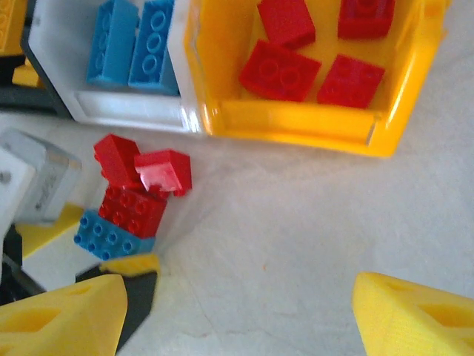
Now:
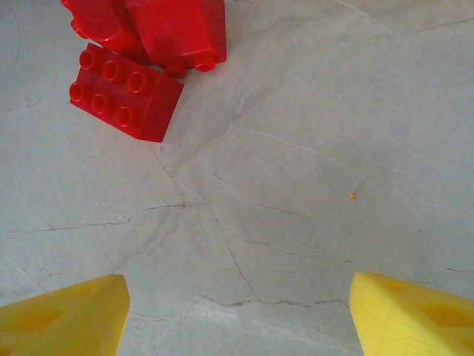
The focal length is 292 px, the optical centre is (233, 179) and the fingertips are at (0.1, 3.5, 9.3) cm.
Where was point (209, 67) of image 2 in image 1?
[182, 195]
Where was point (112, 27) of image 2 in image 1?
[124, 176]
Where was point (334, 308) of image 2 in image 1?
[258, 333]
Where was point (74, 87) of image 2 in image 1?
[102, 208]
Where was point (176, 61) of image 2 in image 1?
[163, 192]
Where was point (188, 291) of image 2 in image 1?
[174, 329]
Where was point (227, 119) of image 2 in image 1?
[193, 223]
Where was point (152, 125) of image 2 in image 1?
[150, 228]
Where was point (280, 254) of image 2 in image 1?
[227, 302]
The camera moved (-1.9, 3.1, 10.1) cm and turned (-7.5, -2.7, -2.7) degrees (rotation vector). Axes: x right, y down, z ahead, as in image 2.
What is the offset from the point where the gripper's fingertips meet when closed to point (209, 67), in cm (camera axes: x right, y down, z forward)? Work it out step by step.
Match in image 1: (182, 195)
Lens distortion: small
With the camera's turn undone = (182, 195) rotated by (7.5, 2.7, 2.7) degrees = (196, 155)
Disparity in y = 155 - 67 = 88 px
Pixels from centre = 155 - 179 = -24 px
Depth = (focal length × move down - pixels from centre × move ahead) / disparity = (292 × 3.1 - (-24) × 10.1) / 88 = (905.2 - (-242.4)) / 88 = 1147.6 / 88 = 13.0 cm
Right of the camera = (x - centre x) × depth / focal length = (209 - 233) × 13.0 / 292 = -1.1 cm
Down from the camera = (y - centre y) × depth / focal length = (67 - 179) × 13.0 / 292 = -5.0 cm
From the fingertips = (right, down, depth) - fingertips = (-1.1, -5.0, 13.0) - (0.1, 3.5, 9.3) = (-1.2, -8.5, 3.7) cm
If I closed now, would that point be between the fingertips? no
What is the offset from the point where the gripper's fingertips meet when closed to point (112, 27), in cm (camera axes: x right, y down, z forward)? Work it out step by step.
Match in image 1: (124, 176)
Lens distortion: small
With the camera's turn undone = (124, 176) rotated by (7.5, 2.7, 2.7) degrees = (139, 133)
Disparity in y = 133 - 27 = 106 px
Pixels from centre = 133 - 179 = -46 px
Depth = (focal length × move down - pixels from centre × move ahead) / disparity = (292 × 3.1 - (-46) × 10.1) / 106 = (905.2 - (-464.6)) / 106 = 1369.8 / 106 = 12.9 cm
Right of the camera = (x - centre x) × depth / focal length = (112 - 233) × 12.9 / 292 = -5.3 cm
Down from the camera = (y - centre y) × depth / focal length = (27 - 179) × 12.9 / 292 = -6.7 cm
From the fingertips = (right, down, depth) - fingertips = (-5.3, -6.7, 12.9) - (0.1, 3.5, 9.3) = (-5.4, -10.2, 3.6) cm
If I closed now, would that point be between the fingertips? no
